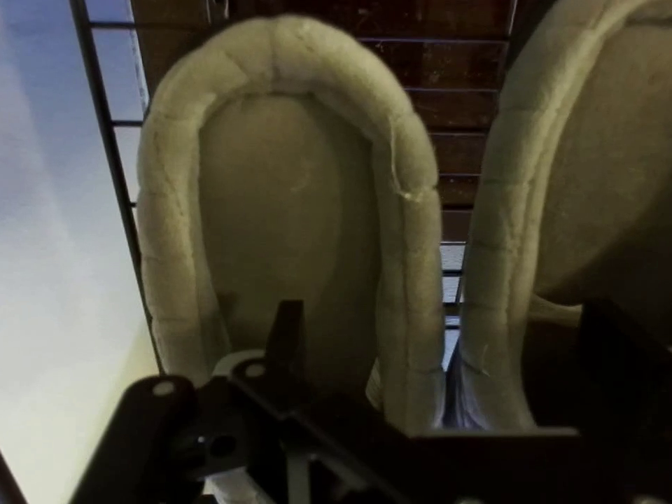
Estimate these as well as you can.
Q1. Find the depth of point x=298, y=65. Measure in centimetres. Roughly is fine. Answer in JSON.
A1. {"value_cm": 13}

Q2. Find the depth of point x=119, y=148. Measure in centimetres. Roughly is fine. Answer in JSON.
A2. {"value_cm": 17}

Q3. Find the depth of point x=77, y=215. Measure in centimetres. Roughly is fine. Answer in JSON.
A3. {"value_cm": 80}

Q4. Find the depth of point x=582, y=152. Measure in centimetres. Roughly is fine. Answer in JSON.
A4. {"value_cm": 15}

Q5. Find the depth of point x=643, y=137. Measure in centimetres. Roughly is fine. Answer in JSON.
A5. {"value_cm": 15}

